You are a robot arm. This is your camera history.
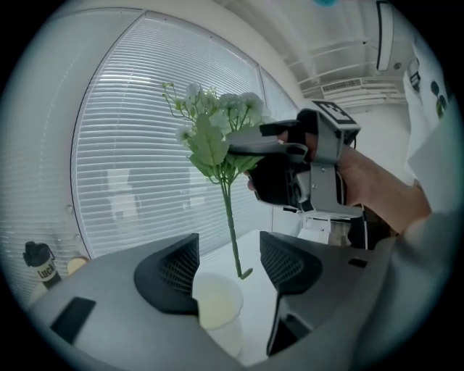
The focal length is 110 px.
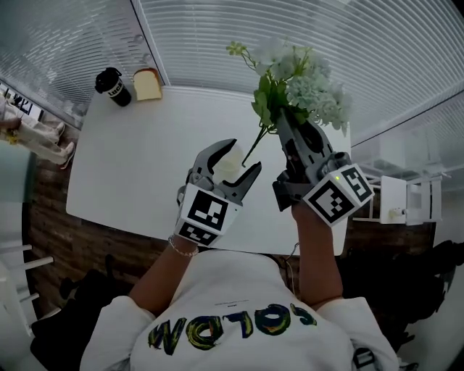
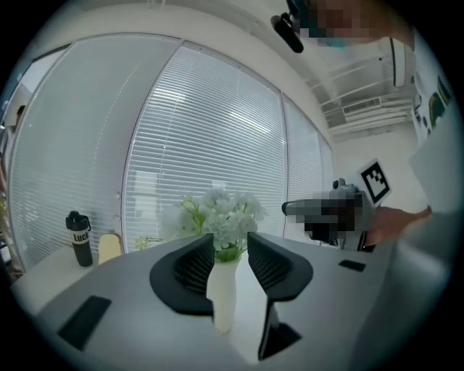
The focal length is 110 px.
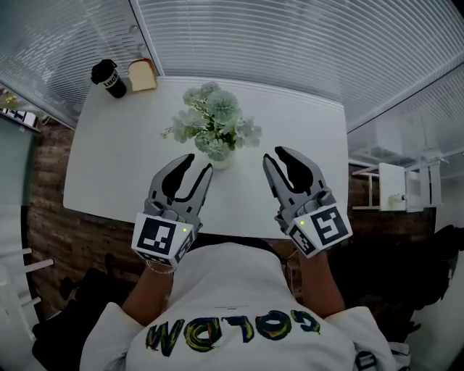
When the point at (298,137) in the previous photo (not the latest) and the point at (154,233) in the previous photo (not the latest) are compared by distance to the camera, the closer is the point at (154,233) in the previous photo (not the latest).
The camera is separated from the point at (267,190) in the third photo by 30 inches.
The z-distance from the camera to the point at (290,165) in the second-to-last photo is 36 inches.
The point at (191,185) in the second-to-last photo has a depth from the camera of 20 inches.
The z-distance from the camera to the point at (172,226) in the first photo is 16 inches.
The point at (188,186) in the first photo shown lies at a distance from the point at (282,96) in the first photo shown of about 57 inches.
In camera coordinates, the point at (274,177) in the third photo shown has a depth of 32 inches.
